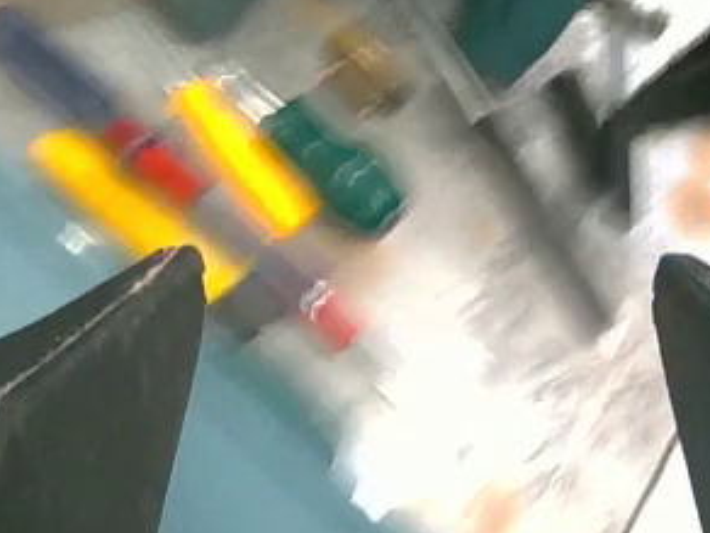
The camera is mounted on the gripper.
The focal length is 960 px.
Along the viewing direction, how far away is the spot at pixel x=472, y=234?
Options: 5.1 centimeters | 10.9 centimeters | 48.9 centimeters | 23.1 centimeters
48.9 centimeters
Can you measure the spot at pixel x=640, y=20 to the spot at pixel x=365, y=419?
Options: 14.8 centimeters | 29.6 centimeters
29.6 centimeters
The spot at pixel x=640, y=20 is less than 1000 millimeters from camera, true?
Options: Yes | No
Yes
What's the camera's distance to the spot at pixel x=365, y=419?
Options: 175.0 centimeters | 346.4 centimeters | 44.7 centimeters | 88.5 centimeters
44.7 centimeters
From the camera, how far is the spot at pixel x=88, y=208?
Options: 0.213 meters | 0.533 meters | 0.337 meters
0.337 meters
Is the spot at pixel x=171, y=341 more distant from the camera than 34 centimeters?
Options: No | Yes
No
